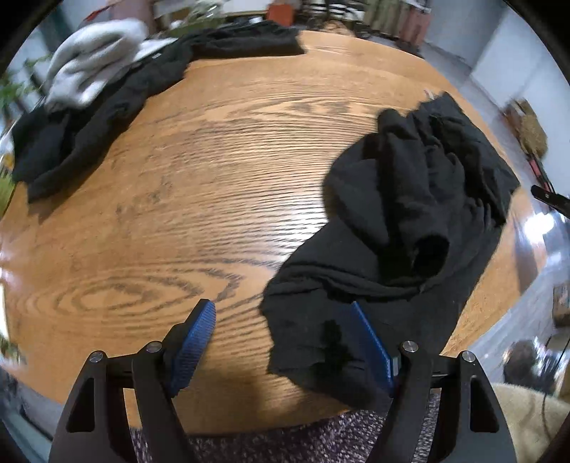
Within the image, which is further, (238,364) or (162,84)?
(162,84)

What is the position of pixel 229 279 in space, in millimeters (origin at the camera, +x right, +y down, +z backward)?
(-44, 30, -170)

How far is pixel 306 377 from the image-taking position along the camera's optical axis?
0.143 m

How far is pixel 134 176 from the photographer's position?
0.642ft

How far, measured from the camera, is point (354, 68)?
297 millimetres

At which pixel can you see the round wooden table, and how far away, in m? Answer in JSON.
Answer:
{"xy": [214, 185], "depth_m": 0.196}

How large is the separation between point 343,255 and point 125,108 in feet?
1.054

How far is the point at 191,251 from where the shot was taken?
17.5cm

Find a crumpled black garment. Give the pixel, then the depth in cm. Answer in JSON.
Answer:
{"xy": [420, 199], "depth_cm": 13.8}

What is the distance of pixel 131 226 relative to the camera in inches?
6.99

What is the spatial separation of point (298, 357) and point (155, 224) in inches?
6.70

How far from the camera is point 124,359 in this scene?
2.45 inches

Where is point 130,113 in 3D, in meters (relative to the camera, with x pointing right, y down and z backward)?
(-0.209, -0.175, -0.204)

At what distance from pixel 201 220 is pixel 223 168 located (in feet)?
0.194

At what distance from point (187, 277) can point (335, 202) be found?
14.8 cm

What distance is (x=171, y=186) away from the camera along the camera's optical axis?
19.3 centimetres

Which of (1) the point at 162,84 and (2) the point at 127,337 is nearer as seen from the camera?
(2) the point at 127,337

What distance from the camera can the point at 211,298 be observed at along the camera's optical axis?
0.164 metres
